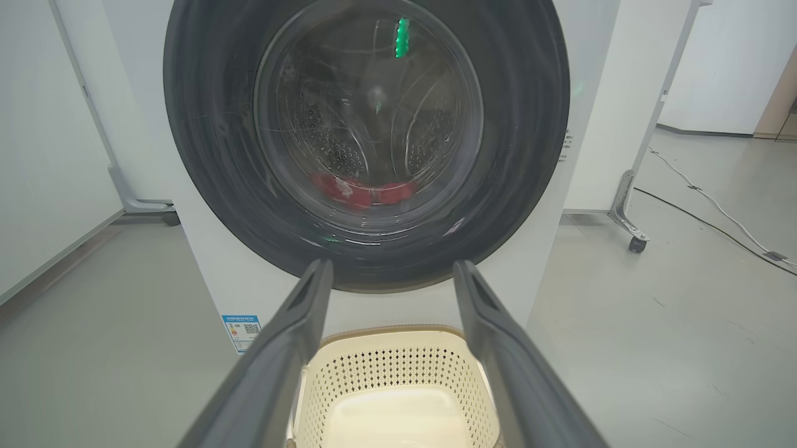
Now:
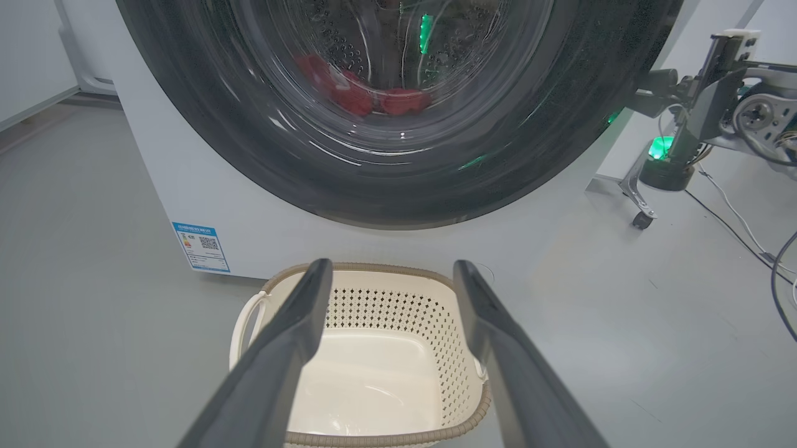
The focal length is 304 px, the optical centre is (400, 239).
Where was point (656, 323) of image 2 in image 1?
[669, 341]
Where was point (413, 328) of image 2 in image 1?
[436, 380]
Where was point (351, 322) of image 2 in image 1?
[379, 382]
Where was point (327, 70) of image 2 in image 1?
[334, 182]
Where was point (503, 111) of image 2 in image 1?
[470, 192]
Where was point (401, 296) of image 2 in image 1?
[420, 351]
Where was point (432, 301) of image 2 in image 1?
[448, 351]
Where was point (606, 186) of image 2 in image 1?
[597, 219]
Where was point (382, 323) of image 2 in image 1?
[407, 379]
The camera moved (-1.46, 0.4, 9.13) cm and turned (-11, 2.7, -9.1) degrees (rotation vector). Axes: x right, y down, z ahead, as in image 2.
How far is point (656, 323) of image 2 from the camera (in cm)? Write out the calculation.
Same point in image 1: (669, 341)
Lens distortion: too large to triangulate
Depth by eye ≈ 65.9 cm
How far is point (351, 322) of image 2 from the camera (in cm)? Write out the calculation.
Same point in image 1: (379, 382)
Lens distortion: small
Corrected for the turn = (379, 382) rotated by (11, -2.7, 9.1) degrees = (350, 311)
Disparity in y = 311 - 322 = -11 px
Pixels from centre = 311 - 239 = 72 px
Depth = (focal length · move down - pixels from centre · move ahead) / disparity = (304 · 0.4 - 72 · 9.13) / (-11) = (121.6 - 657.36) / (-11) = -535.76 / (-11) = 48.7 cm
